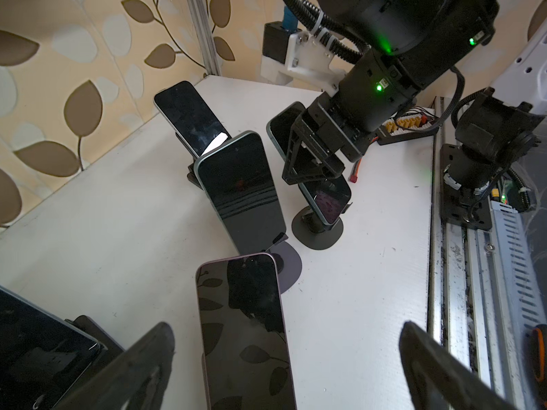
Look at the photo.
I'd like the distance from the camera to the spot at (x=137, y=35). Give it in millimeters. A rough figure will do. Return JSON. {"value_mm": 596}
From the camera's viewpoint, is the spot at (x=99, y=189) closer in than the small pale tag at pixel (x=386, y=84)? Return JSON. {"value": false}
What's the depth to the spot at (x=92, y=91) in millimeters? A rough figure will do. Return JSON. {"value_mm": 541}
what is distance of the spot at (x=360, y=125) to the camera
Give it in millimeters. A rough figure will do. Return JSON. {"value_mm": 218}
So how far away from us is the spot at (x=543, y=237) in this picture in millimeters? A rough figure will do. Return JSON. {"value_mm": 322}
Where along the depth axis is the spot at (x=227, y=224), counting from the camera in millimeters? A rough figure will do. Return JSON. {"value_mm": 251}
